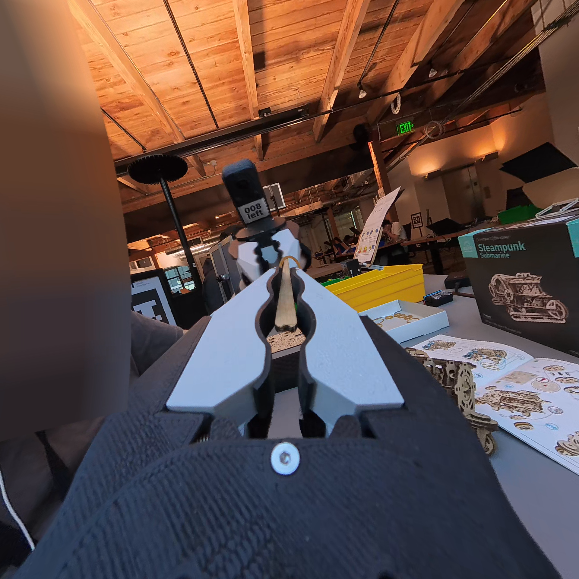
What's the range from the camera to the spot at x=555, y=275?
Roughly 11.5 inches
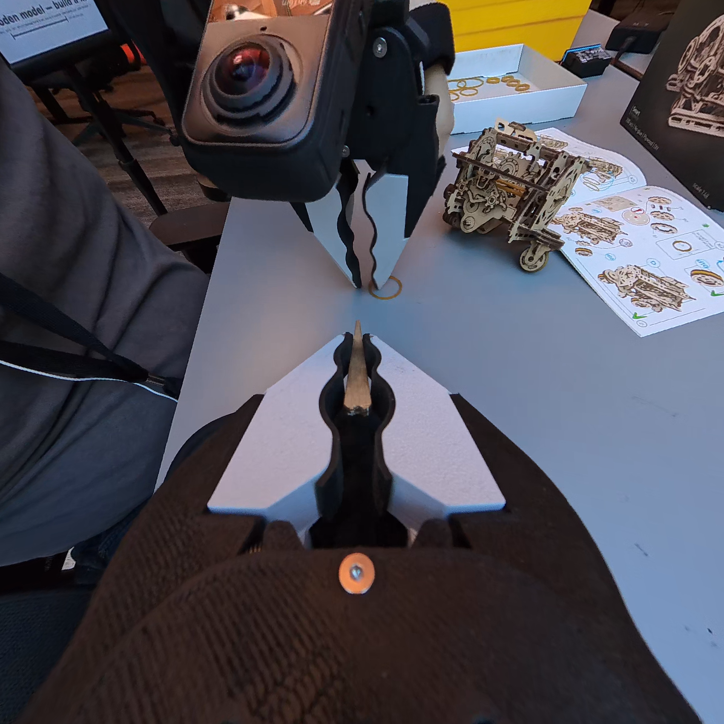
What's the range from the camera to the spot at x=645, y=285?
Roughly 9.4 inches
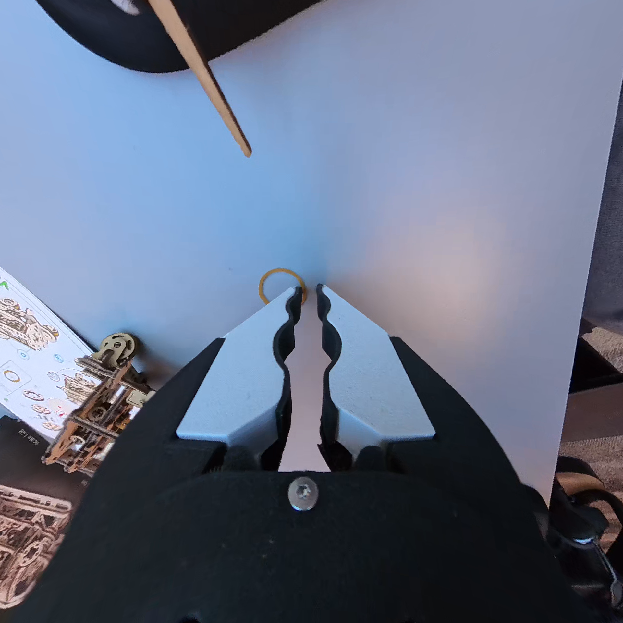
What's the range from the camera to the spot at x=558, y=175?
Roughly 4.5 inches
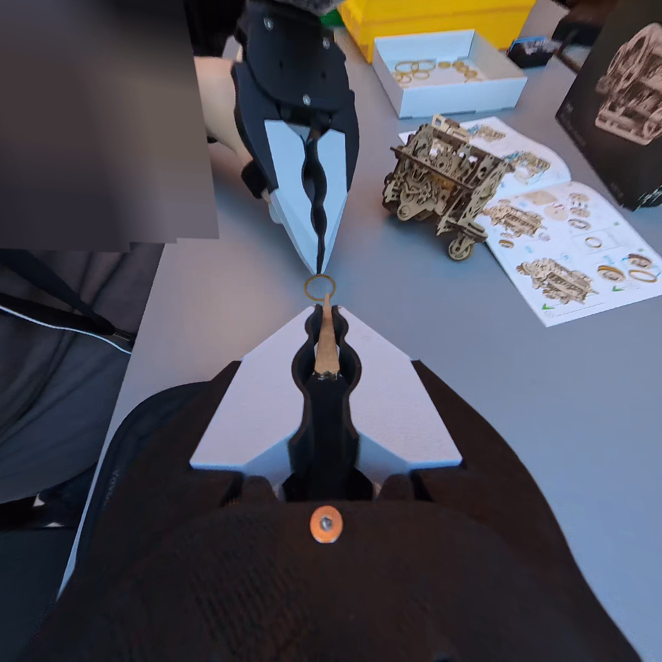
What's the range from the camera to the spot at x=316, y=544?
Roughly 1.9 inches
